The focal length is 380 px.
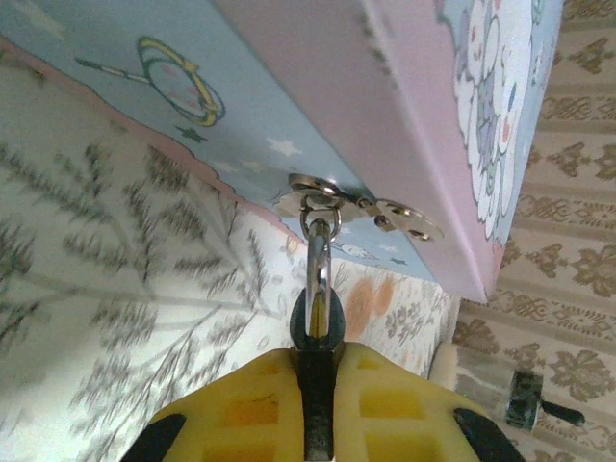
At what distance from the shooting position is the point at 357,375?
75mm

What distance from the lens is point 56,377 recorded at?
0.282ft

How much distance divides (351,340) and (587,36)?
22.16 inches

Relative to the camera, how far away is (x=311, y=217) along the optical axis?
0.083 m

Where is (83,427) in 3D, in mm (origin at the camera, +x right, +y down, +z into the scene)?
(-58, 50, 94)

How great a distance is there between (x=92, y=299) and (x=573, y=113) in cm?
61.7

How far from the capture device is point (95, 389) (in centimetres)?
9.4

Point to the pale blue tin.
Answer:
(193, 87)

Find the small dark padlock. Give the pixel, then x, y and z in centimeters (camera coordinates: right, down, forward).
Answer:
(317,325), at (0.1, 2.0, 7.8)

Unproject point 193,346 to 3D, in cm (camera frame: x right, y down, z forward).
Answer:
(-3.8, 3.7, 12.0)

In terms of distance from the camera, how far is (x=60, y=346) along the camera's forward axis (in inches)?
3.36

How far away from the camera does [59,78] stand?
0.238 ft

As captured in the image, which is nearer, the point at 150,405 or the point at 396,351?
the point at 150,405

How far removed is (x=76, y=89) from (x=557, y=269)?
0.583 meters

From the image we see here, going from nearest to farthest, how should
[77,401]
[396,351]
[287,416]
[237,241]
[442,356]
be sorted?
1. [287,416]
2. [77,401]
3. [237,241]
4. [396,351]
5. [442,356]

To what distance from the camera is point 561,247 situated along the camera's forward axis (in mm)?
506

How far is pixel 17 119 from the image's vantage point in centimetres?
7.1

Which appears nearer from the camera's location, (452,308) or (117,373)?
(117,373)

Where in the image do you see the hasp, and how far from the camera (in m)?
[322, 188], 0.074 m
